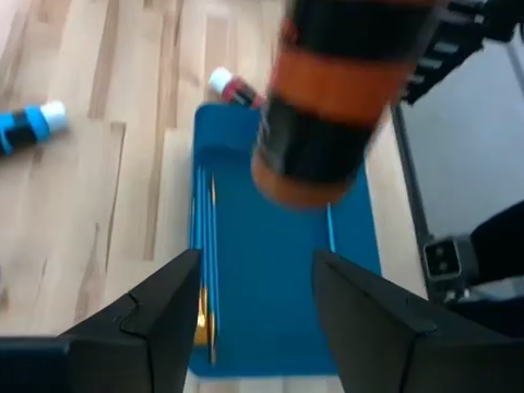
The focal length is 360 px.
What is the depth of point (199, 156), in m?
0.41
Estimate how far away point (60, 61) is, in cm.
41.1
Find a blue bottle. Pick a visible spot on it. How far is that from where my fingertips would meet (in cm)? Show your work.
Where the fingertips would meet: pixel (259, 262), depth ≈ 11.0 cm
Blue bottle: pixel (10, 130), depth ≈ 33.6 cm
Forward = object depth - fingertip depth = 33.6 - 11.0 = 22.6 cm
Right of the fingertips ≈ -21.7 cm
Down from the fingertips ≈ -8.6 cm
Total distance = √(forward² + right² + down²) = √(22.6² + (-21.7)² + (-8.6)²) = 32.5 cm
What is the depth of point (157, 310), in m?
0.07
